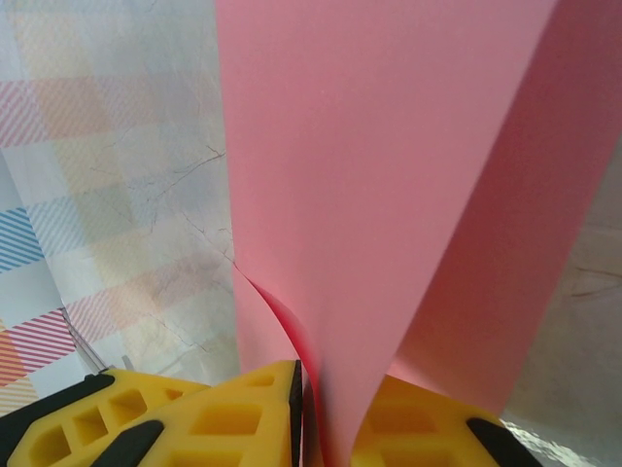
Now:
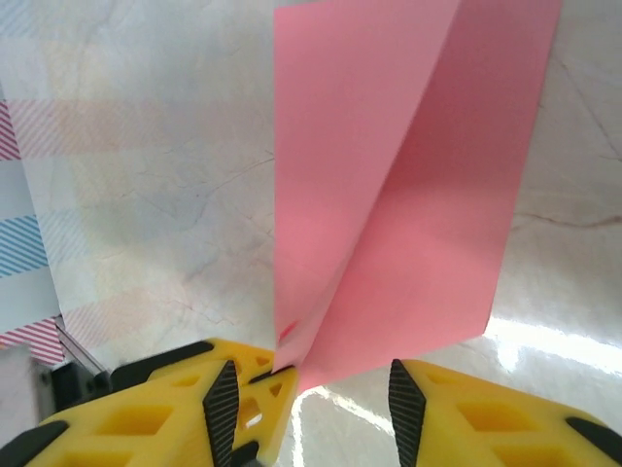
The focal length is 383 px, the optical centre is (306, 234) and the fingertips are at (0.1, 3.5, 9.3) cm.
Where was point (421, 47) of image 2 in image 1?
out of view
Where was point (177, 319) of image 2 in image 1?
[154, 334]
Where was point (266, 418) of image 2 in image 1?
out of view
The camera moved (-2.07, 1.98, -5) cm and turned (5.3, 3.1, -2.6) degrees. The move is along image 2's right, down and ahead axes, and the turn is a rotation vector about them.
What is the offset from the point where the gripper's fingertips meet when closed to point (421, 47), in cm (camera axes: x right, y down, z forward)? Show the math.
In image 1: out of view, so can't triangulate
Depth ≈ 11.8 cm
Right of the camera = (x - centre x) × depth / focal length = (421 - 306) × 11.8 / 383 = 3.5 cm
Down from the camera = (y - centre y) × depth / focal length = (47 - 234) × 11.8 / 383 = -5.8 cm
Offset = (right, down, depth) - fingertips = (3.5, -5.8, 11.8) - (0.1, 3.5, 9.3) = (3.4, -9.3, 2.5) cm
Is that point where the fingertips would close? no
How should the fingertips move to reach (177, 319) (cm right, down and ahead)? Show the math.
In image 1: (154, 334)
Lens distortion: small
Corrected for the turn = (154, 334) rotated by (-5.3, -3.1, 2.6) degrees = (119, 368)
Disparity in x = 119 - 177 = -58 px
Pixels from centre = 119 - 306 = -187 px
Depth = (focal length × move right - pixels from centre × move ahead) / disparity = (383 × (-2.07) - (-187) × (-5)) / (-58) = (-792.81 - 935) / (-58) = -1727.81 / (-58) = 29.8 cm
Right of the camera = (x - centre x) × depth / focal length = (177 - 306) × 29.8 / 383 = -10.0 cm
Down from the camera = (y - centre y) × depth / focal length = (319 - 234) × 29.8 / 383 = 6.6 cm
Offset = (right, down, depth) - fingertips = (-10.0, 6.6, 29.8) - (0.1, 3.5, 9.3) = (-10.1, 3.1, 20.5) cm
Is that point where the fingertips would close? no
